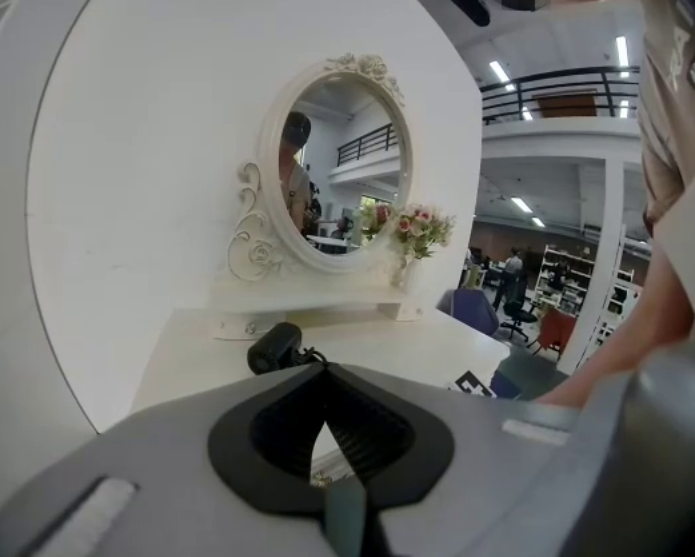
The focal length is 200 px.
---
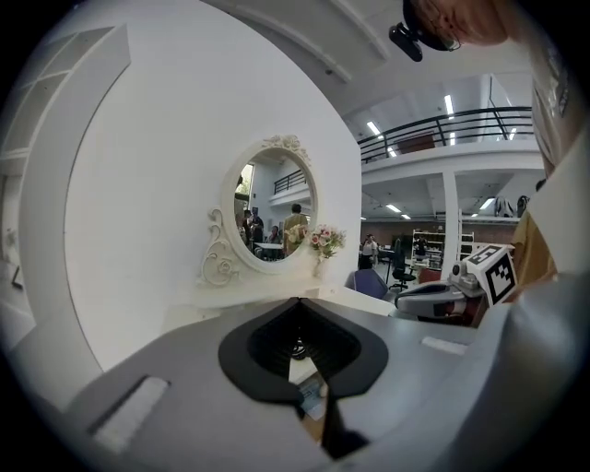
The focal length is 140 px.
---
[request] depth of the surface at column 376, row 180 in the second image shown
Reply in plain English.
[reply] From the lens, the surface at column 376, row 180 in the second image shown is about 282.9cm away.
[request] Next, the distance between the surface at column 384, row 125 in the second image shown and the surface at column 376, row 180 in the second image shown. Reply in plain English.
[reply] The surface at column 384, row 125 in the second image shown and the surface at column 376, row 180 in the second image shown are 309.9cm apart.
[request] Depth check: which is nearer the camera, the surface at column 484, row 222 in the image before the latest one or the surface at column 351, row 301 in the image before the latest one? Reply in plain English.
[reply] Comparing the surface at column 484, row 222 in the image before the latest one and the surface at column 351, row 301 in the image before the latest one, the smaller distance from the camera belongs to the surface at column 351, row 301 in the image before the latest one.
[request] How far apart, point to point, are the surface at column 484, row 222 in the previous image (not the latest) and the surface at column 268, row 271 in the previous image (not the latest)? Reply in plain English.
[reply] The surface at column 484, row 222 in the previous image (not the latest) and the surface at column 268, row 271 in the previous image (not the latest) sit about 659.6cm from each other.
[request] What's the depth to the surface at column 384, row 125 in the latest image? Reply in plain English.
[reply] The surface at column 384, row 125 in the latest image has a depth from the camera of 373.7cm.
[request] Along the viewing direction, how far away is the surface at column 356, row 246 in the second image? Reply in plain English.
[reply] The range from the camera to the surface at column 356, row 246 in the second image is 118.8cm.
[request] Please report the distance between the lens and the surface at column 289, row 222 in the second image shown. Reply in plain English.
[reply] The depth of the surface at column 289, row 222 in the second image shown is 73.9cm.
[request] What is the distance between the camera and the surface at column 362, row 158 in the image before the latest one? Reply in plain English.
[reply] From where the picture was taken, the surface at column 362, row 158 in the image before the latest one is about 58.9cm away.
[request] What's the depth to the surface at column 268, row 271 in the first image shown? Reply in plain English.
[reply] In camera coordinates, the surface at column 268, row 271 in the first image shown has a depth of 51.0cm.
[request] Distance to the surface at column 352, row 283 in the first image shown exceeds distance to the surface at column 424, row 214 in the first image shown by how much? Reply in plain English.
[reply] Compared with the surface at column 424, row 214 in the first image shown, the surface at column 352, row 283 in the first image shown is farther from the lens by 10.3cm.
